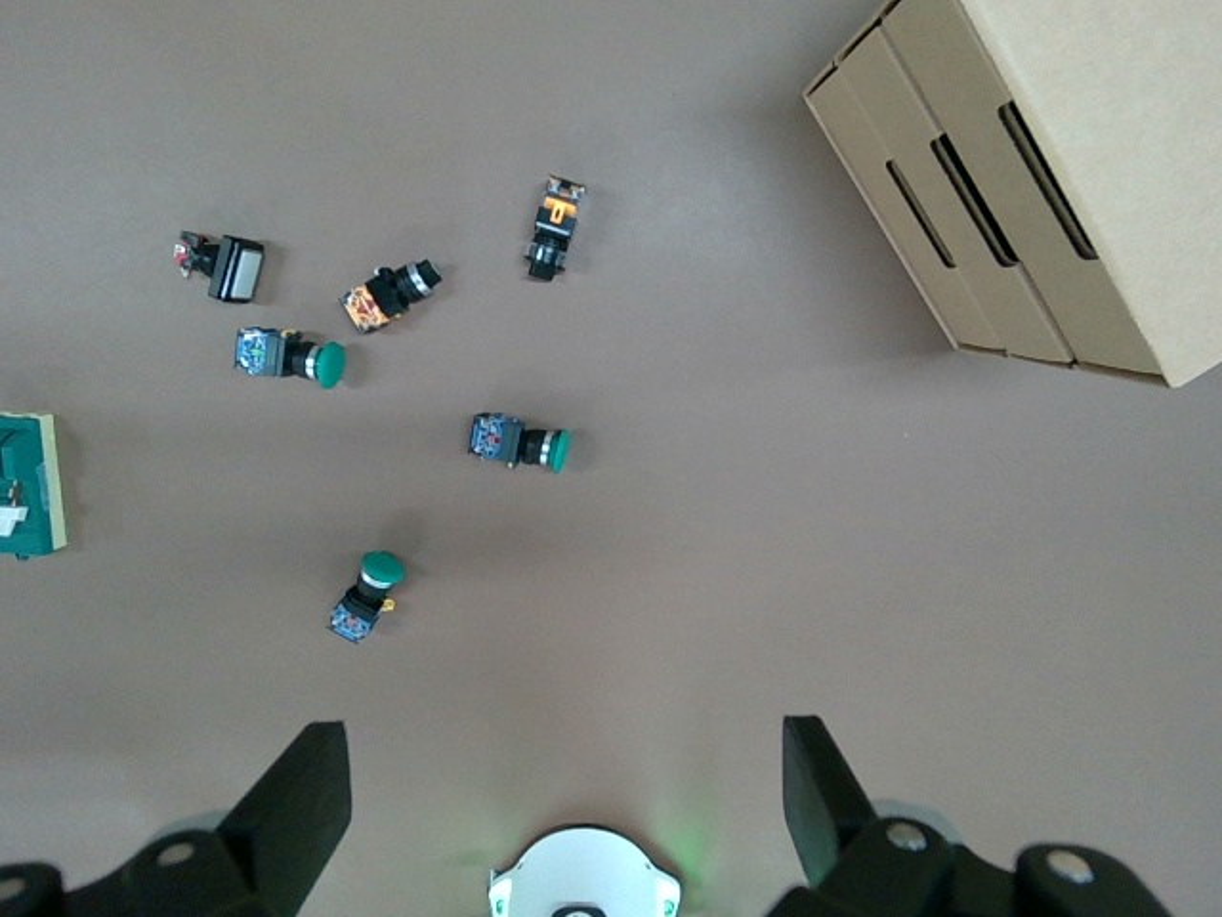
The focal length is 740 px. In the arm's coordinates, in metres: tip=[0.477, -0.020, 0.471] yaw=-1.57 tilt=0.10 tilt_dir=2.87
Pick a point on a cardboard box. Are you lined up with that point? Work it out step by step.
Cardboard box: pixel (1024, 144)
Spot straight below the gripper: (612, 412)
Offset right in the picture ≈ 0.207 m
Offset up in the picture ≈ 0.166 m
Picture right, in the arm's axes = (cos(yaw), sin(yaw)) = (cos(-1.57), sin(-1.57)) = (0.001, -1.000)
Picture up, in the arm's axes = (-sin(yaw), cos(yaw)) = (1.000, 0.001)
Move = offset right × picture right + offset up × picture up = 0.207 × (0.001, -1.000) + 0.166 × (1.000, 0.001) = (0.166, -0.207) m
Goal = tip + move = (0.477, -0.020) + (0.166, -0.207) = (0.643, -0.227) m
Length of the move = √(0.166² + (-0.207)²) = 0.265 m
Lined up (within 0.02 m)? 0.265 ≥ 0.02, so no
